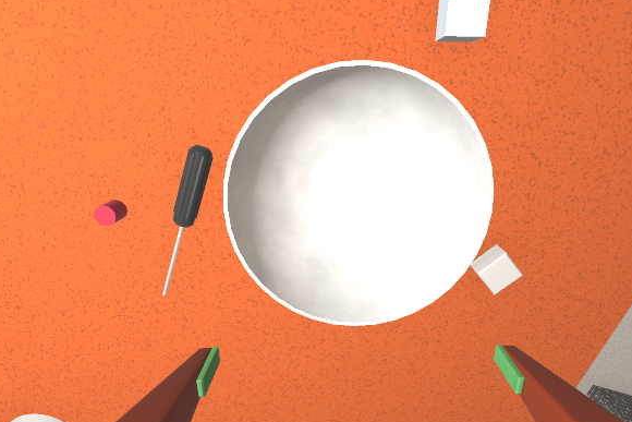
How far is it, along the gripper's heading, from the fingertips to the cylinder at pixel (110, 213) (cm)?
It's 22.7 cm.
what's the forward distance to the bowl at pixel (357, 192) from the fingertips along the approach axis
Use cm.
24.5 cm.
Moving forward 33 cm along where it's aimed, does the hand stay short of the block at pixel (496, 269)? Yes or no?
no
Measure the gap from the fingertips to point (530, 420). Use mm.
Distance is 432 mm.
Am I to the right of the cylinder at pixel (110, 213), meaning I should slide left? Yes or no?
yes
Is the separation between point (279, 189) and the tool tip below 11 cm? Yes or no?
no
